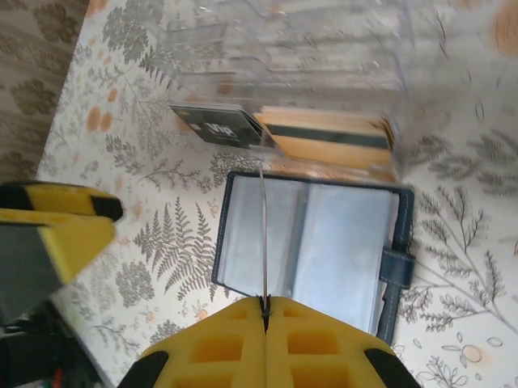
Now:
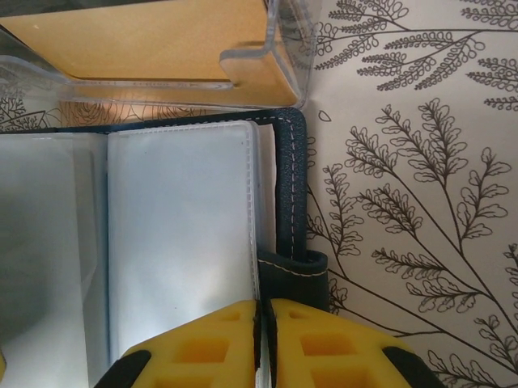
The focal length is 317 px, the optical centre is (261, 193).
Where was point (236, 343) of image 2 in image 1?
on the gripper
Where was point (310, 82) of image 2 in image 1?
[405, 169]
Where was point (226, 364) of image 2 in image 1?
on the gripper
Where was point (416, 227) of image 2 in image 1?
[446, 238]
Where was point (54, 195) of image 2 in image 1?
[268, 202]
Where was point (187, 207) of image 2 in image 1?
[340, 216]
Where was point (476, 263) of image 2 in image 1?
[471, 257]
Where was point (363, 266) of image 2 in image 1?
[420, 253]
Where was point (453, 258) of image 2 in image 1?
[462, 253]
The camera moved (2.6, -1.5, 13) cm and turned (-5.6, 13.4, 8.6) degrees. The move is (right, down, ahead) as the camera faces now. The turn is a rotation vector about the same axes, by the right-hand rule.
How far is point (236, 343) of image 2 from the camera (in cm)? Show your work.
Match in image 1: it moves with the camera, so can't triangulate
Depth by eye ≈ 6.6 cm
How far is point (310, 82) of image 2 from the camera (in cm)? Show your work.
Match in image 1: (405, 169)
Lens distortion: small
Corrected for the turn = (405, 169) rotated by (5.6, -13.4, -8.6) degrees = (317, 126)
Parallax in y = 126 - 82 = 44 px
Pixels from centre = 126 - 193 = -67 px
Depth = (focal length · move down - pixels from centre · move ahead) / parallax = (317 · (-1.5) - (-67) · 13) / 44 = (-475.5 - (-871)) / 44 = 395.5 / 44 = 9.0 cm
